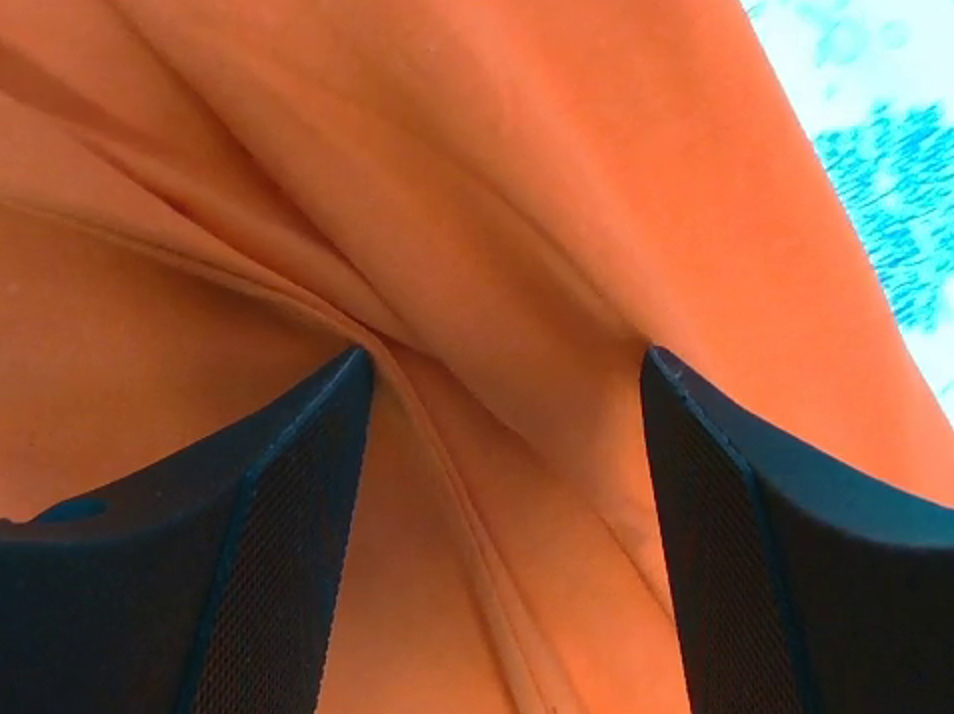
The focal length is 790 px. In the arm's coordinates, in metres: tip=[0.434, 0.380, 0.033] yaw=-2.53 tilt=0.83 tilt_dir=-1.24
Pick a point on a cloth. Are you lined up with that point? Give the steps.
Cloth: at (267, 73)
Where the gripper would land if it went straight down: (503, 363)
Gap right in the image ≈ -0.042 m
Gap up in the image ≈ 0.051 m
Image right, in the arm's axes = (cos(yaw), sin(yaw)) = (cos(-2.53), sin(-2.53)) = (-0.819, -0.574)
Image up, in the arm's axes = (-sin(yaw), cos(yaw)) = (0.574, -0.819)
Move = gap right · image right + gap up · image up = -0.042 · (-0.819, -0.574) + 0.051 · (0.574, -0.819) = (0.064, -0.018) m
New position = tip + move = (0.434, 0.380) + (0.064, -0.018) = (0.498, 0.362) m
Distance to move = √(0.064² + (-0.018)²) = 0.066 m
Lined up (within 0.02 m)? 0.066 ≥ 0.02, so no
